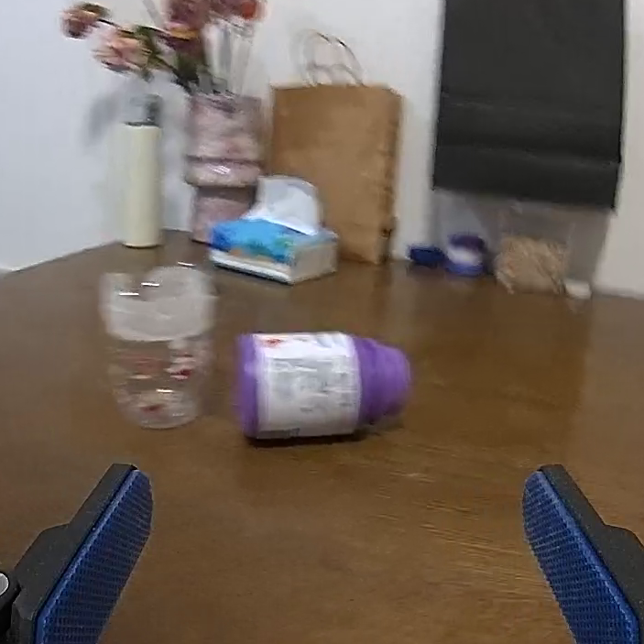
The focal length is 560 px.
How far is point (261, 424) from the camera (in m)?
0.315
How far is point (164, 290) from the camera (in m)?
0.326
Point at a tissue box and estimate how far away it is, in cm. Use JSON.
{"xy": [278, 244], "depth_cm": 67.4}
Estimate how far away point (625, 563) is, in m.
0.078
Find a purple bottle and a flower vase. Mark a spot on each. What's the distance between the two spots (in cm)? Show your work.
Purple bottle: pixel (321, 385), depth ≈ 31.7 cm
Flower vase: pixel (218, 161), depth ≈ 82.5 cm
Difference across the image ≈ 32.6 cm
Depth difference = 82.5 − 31.7 = 50.8 cm
Total distance = √(difference across the image² + depth difference²) = √(32.6² + 50.8²) = 60.4 cm
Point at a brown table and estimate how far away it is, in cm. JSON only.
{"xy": [348, 564], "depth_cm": 23.7}
